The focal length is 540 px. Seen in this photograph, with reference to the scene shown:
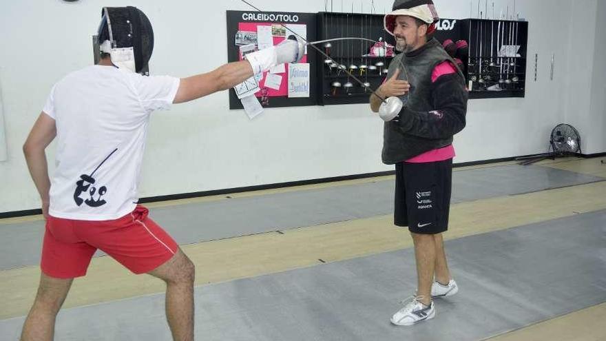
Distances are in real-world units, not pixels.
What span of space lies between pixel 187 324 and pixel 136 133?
67 cm

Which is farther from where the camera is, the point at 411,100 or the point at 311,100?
the point at 311,100

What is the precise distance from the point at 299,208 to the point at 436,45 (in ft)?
7.94

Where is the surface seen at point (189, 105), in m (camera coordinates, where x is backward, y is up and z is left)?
(-4.86, 0.59, 1.02)

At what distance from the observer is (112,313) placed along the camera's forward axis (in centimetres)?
262

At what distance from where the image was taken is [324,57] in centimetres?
525

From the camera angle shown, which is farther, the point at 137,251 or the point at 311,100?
the point at 311,100

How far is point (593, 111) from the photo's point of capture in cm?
680

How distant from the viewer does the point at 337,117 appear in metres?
5.55

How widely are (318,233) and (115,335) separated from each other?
1771mm

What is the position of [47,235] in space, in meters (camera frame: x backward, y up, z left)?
(-1.83, -0.22, 0.86)

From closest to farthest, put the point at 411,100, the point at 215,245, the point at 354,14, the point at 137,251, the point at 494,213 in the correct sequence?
the point at 137,251, the point at 411,100, the point at 215,245, the point at 494,213, the point at 354,14

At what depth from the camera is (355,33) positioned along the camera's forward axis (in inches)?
215

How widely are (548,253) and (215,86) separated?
2.56 meters

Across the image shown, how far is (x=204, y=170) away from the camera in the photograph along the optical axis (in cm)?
502

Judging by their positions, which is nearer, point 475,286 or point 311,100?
point 475,286

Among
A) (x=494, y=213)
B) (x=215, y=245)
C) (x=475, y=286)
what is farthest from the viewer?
(x=494, y=213)

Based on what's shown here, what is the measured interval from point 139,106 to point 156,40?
3133 mm

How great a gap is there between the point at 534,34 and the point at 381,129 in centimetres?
247

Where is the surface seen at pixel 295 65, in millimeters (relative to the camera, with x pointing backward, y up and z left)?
(-5266, 1018, 77)

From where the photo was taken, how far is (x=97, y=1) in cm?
442

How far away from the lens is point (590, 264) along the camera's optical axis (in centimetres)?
321

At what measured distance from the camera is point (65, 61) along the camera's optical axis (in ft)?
14.3
